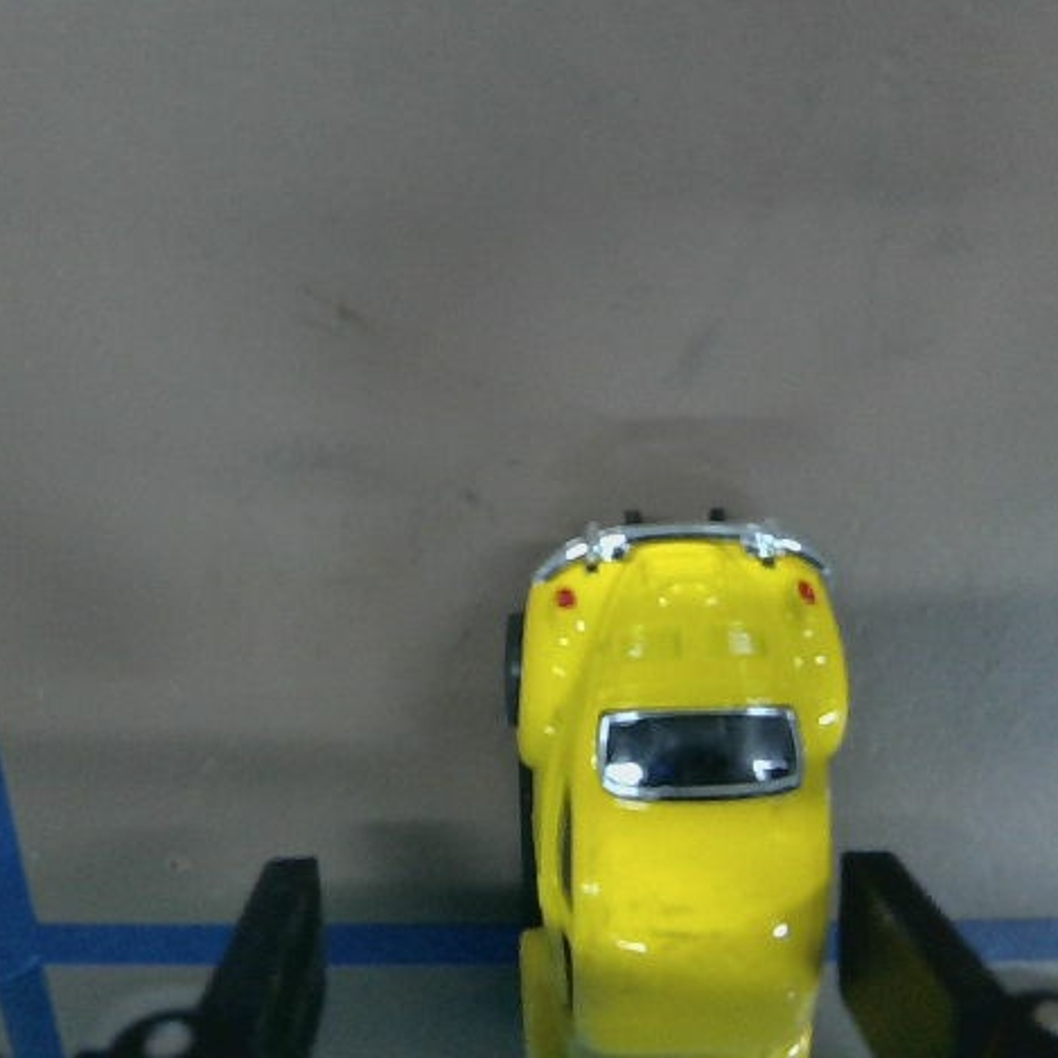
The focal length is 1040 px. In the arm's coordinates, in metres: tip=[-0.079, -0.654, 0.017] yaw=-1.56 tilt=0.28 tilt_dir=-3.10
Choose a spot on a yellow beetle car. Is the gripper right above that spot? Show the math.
Yellow beetle car: at (677, 691)
Going straight down, the gripper lands at: (578, 901)
Offset right in the picture ≈ 0.010 m
Offset up in the picture ≈ 0.046 m
Picture right, in the arm's axes = (cos(yaw), sin(yaw)) = (cos(-1.56), sin(-1.56)) = (0.011, -1.000)
Picture up, in the arm's axes = (-sin(yaw), cos(yaw)) = (1.000, 0.011)
Move = offset right × picture right + offset up × picture up = 0.010 × (0.011, -1.000) + 0.046 × (1.000, 0.011) = (0.046, -0.009) m
New position = tip + move = (-0.079, -0.654) + (0.046, -0.009) = (-0.033, -0.663) m
Distance to move = √(0.046² + (-0.009)²) = 0.047 m
Lined up (within 0.02 m)? 0.047 ≥ 0.02, so no
